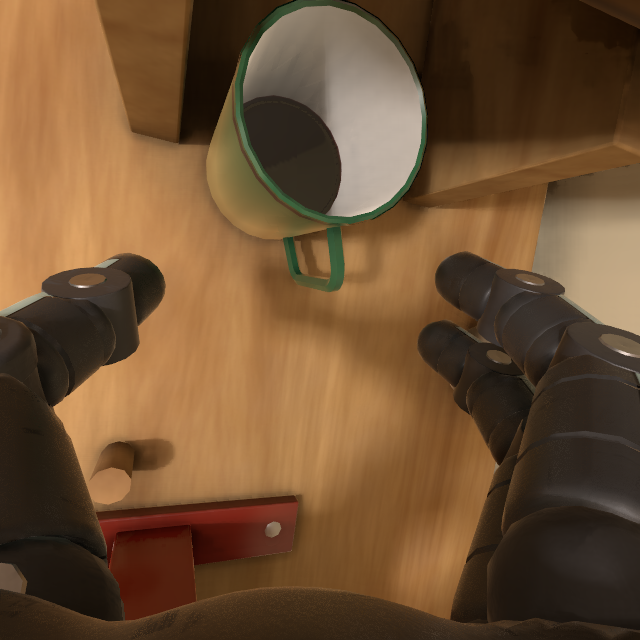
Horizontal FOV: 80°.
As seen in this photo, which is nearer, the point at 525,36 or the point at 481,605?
the point at 481,605

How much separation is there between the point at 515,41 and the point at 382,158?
114 mm

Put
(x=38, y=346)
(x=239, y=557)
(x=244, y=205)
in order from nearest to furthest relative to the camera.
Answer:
(x=38, y=346)
(x=244, y=205)
(x=239, y=557)

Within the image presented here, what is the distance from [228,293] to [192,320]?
0.032 metres

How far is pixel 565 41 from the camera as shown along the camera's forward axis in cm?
19.8

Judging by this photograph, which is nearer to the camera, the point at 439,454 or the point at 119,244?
the point at 119,244

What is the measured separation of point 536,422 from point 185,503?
29.2 centimetres

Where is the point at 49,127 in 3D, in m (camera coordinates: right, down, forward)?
(-0.164, -0.117, 0.232)

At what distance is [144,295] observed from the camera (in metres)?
0.132

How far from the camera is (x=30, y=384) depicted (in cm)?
8.7

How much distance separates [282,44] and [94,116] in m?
0.139

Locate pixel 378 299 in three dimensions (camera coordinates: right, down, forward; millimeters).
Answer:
(51, -18, 332)

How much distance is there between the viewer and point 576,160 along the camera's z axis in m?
0.194

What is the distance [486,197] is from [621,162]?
0.175 metres

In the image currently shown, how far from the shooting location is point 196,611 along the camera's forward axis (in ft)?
0.112

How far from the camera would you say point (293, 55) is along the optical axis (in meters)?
0.192

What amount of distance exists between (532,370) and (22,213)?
0.927ft

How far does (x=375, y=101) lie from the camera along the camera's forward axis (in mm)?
203

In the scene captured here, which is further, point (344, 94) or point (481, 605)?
point (344, 94)

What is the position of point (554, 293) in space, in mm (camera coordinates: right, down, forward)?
(71, -8, 116)

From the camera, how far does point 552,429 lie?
64 millimetres

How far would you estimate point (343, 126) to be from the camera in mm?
240

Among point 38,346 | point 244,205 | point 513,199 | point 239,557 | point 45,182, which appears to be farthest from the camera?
point 513,199
